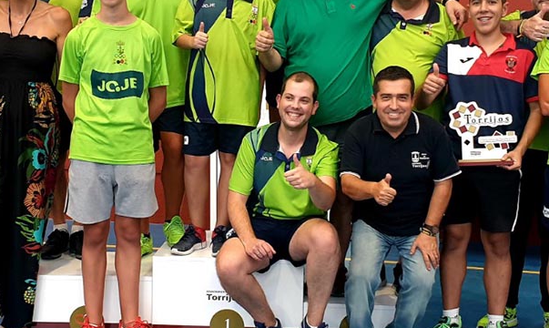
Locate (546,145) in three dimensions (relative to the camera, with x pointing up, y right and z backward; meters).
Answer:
(0.09, 1.33, -3.78)

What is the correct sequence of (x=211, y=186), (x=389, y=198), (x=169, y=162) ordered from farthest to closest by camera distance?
(x=211, y=186)
(x=169, y=162)
(x=389, y=198)

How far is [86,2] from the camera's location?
12.5 feet

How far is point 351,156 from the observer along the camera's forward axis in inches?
134

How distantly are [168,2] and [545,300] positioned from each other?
8.23 ft

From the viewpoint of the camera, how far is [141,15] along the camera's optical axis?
394 cm

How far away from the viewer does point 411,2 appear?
365 cm

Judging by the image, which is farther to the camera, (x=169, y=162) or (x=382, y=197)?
(x=169, y=162)

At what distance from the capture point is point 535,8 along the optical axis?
391 centimetres

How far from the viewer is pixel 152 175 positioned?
351cm

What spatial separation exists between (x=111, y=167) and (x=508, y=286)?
78.6 inches

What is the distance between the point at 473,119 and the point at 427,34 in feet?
1.55

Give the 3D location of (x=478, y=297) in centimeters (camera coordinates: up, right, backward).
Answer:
(-80, 122, -459)

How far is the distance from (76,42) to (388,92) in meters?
1.41

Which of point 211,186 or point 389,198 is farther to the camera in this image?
point 211,186

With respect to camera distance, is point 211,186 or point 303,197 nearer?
point 303,197

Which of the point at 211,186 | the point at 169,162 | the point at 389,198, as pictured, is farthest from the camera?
the point at 211,186

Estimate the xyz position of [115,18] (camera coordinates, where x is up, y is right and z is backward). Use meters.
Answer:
(0.66, -0.73, -3.46)

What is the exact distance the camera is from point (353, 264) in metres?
3.43

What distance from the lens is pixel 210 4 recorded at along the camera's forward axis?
370cm

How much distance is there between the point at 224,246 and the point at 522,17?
193 cm

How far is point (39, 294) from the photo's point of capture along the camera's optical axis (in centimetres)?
372

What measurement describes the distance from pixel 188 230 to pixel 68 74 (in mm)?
986
